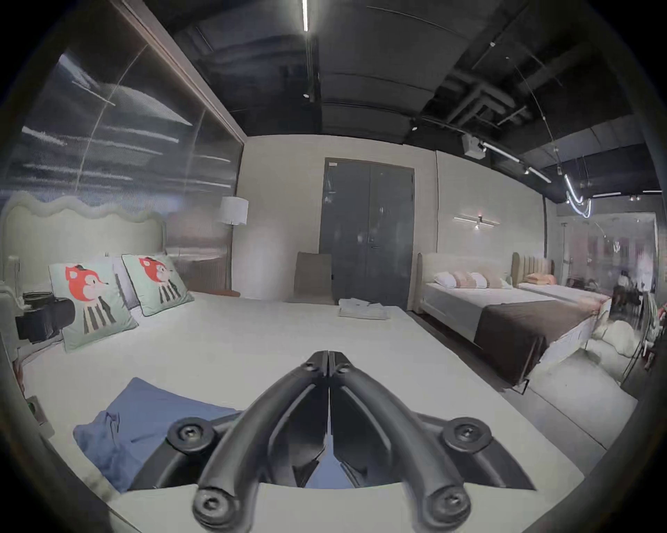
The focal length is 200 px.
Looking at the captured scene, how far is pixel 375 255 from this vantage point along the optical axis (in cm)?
294.0

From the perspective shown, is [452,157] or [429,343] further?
[452,157]

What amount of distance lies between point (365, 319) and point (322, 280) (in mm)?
997

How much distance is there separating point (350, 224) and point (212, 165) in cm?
211.9

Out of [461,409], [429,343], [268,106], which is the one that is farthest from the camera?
[268,106]

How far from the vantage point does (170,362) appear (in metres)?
0.446

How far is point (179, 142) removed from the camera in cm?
129.7

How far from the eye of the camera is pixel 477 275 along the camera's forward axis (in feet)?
8.227

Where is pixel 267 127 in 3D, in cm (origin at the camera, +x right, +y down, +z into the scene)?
(-111.9, -237.1, 267.6)

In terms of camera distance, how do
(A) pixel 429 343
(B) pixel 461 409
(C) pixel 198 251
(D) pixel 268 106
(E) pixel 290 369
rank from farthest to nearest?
(D) pixel 268 106, (C) pixel 198 251, (A) pixel 429 343, (E) pixel 290 369, (B) pixel 461 409

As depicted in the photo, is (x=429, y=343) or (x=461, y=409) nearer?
(x=461, y=409)

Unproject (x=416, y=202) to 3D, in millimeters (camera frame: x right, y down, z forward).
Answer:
(1337, -1049, 2892)

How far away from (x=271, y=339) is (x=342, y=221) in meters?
2.363

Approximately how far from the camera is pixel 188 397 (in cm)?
33.8

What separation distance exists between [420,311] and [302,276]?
6.278ft

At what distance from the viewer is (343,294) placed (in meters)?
2.965

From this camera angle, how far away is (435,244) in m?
2.955

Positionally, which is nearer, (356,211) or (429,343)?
(429,343)

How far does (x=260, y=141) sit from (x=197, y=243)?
1.997m

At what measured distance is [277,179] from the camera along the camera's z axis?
108.54 inches

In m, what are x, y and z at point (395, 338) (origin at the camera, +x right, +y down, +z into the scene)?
(0.281, 0.323, 0.831)

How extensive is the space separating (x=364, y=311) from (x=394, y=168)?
8.695ft

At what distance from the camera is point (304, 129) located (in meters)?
2.706
